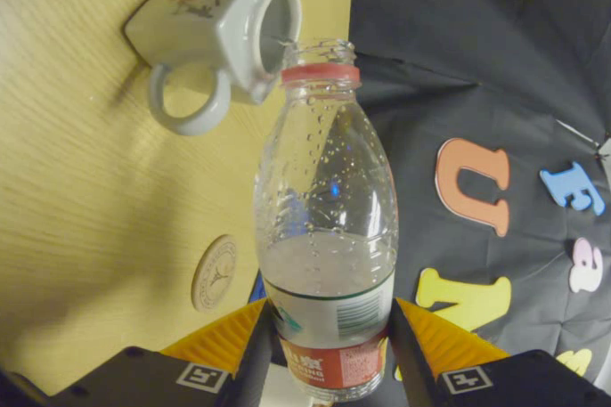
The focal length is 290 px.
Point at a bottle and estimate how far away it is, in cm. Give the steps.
Location: (327, 223)
Edge pixels: (256, 227), (397, 217)
Size in pixels = sqrt((397 - 256)**2 + (227 - 217)**2) = 141 px
Physical size ~ 5.6 cm
Distance from the camera = focal length * physical size / size in pixels = 290 * 5.6 / 141 = 11.5 cm
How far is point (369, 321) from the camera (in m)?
0.117
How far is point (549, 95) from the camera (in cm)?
72.8
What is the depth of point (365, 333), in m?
0.119
